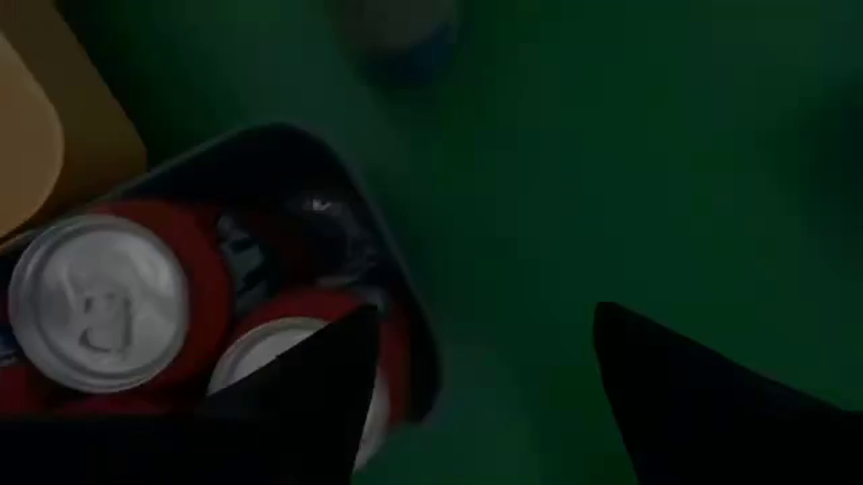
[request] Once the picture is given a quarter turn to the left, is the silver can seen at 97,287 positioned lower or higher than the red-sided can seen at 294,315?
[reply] Lower
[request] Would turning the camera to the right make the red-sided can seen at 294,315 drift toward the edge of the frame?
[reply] Yes
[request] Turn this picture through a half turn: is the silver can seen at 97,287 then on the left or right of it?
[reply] Right
